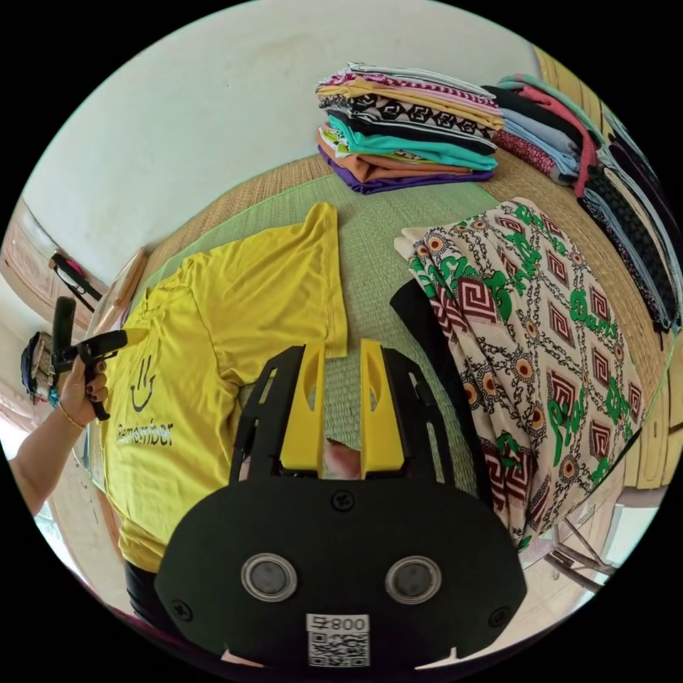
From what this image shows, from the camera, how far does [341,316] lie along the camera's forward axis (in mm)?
208

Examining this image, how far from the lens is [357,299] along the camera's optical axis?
8.52 inches

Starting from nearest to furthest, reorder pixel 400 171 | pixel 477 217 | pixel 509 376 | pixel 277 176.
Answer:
pixel 509 376
pixel 477 217
pixel 400 171
pixel 277 176

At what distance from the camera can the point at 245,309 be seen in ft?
0.834

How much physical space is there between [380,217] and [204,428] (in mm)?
377

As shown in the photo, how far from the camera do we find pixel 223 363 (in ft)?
0.733

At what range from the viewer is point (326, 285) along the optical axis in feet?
0.757

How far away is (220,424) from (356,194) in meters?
0.414

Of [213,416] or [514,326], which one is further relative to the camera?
[213,416]

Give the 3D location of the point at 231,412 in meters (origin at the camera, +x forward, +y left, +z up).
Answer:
(0.195, 0.120, -0.072)

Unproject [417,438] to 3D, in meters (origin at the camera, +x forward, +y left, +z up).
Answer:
(0.065, -0.028, -0.033)

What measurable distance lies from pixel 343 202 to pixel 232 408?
0.362 meters

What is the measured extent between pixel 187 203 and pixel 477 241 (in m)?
0.873

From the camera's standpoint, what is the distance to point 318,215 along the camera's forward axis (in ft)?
0.932

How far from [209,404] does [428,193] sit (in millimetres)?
463

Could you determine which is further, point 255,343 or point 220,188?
point 220,188

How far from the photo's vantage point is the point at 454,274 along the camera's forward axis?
13.7 centimetres

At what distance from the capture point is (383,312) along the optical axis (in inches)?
7.96

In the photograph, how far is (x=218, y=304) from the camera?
0.275 metres

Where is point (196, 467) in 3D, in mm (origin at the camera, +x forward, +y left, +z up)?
(179, 178, -149)

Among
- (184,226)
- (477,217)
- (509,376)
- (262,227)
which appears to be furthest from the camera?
(184,226)

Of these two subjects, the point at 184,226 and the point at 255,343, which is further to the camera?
the point at 184,226

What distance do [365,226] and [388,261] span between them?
0.083m
